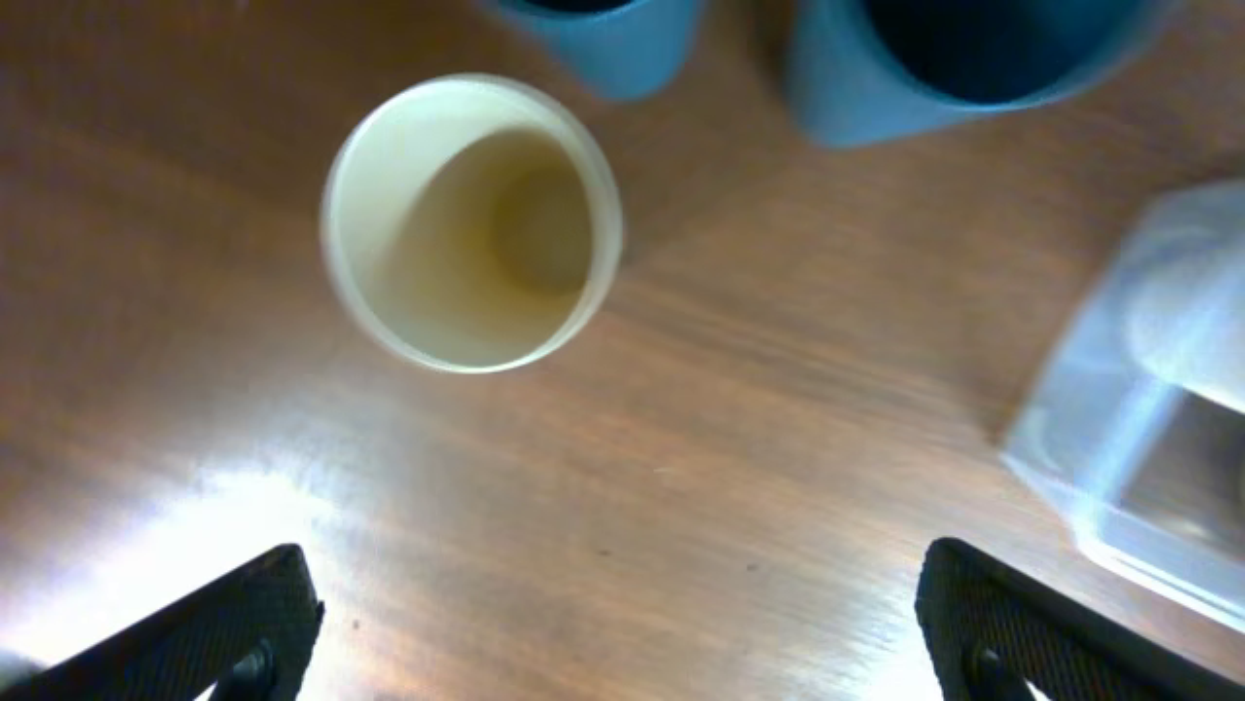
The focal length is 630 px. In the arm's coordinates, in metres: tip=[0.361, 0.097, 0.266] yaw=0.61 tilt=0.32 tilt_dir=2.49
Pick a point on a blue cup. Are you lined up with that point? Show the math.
Blue cup: pixel (876, 80)
Where the gripper would land: (668, 337)
Offset right in the picture ≈ 0.065 m
Offset up in the picture ≈ 0.101 m
Picture right, in the arm's axes = (cos(yaw), sin(yaw)) = (cos(0.61), sin(0.61)) = (0.820, 0.573)
Picture up, in the arm's axes = (-sin(yaw), cos(yaw)) = (-0.573, 0.820)
Move = offset right × picture right + offset up × picture up = 0.065 × (0.820, 0.573) + 0.101 × (-0.573, 0.820) = (-0.005, 0.120) m
Target = tip + move = (0.361, 0.097) + (-0.005, 0.120) = (0.356, 0.217) m
Distance to move = √((-0.005)² + 0.120²) = 0.120 m
Lined up (within 0.02 m)? 0.120 ≥ 0.02, so no
